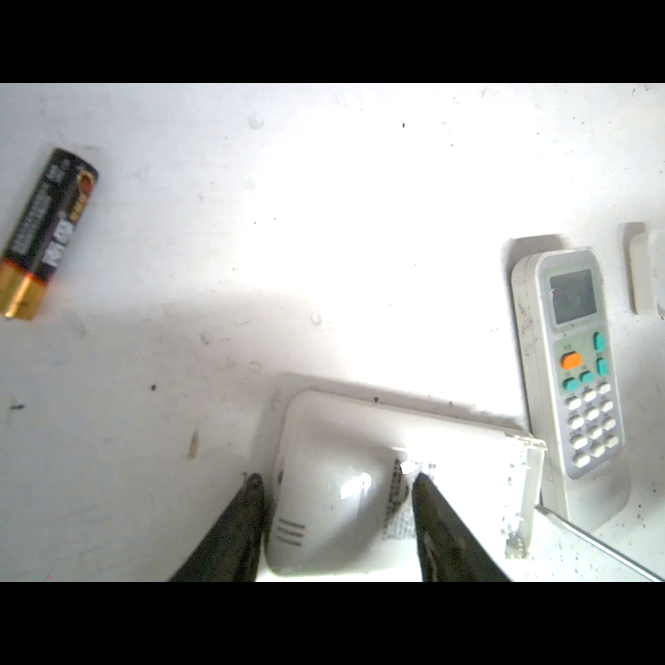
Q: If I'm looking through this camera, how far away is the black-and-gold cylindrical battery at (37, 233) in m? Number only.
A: 0.072
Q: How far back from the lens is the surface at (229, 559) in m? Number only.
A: 0.069
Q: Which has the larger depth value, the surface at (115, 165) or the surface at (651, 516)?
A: surface at (651, 516)
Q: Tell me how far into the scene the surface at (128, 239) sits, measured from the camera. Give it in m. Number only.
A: 0.086
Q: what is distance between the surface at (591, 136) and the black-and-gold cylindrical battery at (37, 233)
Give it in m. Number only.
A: 0.278
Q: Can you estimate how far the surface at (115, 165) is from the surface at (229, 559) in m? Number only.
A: 0.108
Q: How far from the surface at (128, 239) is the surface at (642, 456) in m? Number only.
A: 0.308
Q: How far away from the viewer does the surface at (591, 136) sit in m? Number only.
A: 0.174
